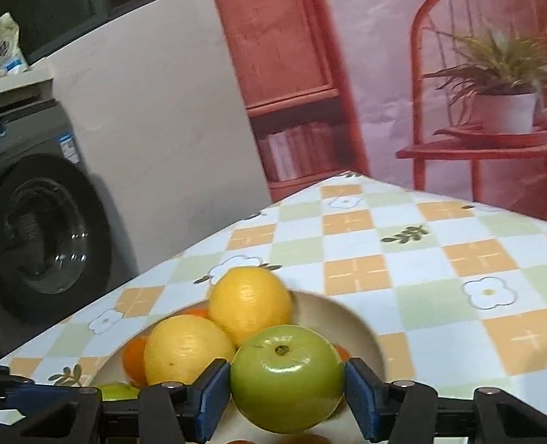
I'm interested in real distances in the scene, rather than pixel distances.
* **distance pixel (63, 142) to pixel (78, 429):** 122.1cm
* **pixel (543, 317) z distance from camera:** 21.2cm
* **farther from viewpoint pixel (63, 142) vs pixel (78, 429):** Pixel (63, 142)
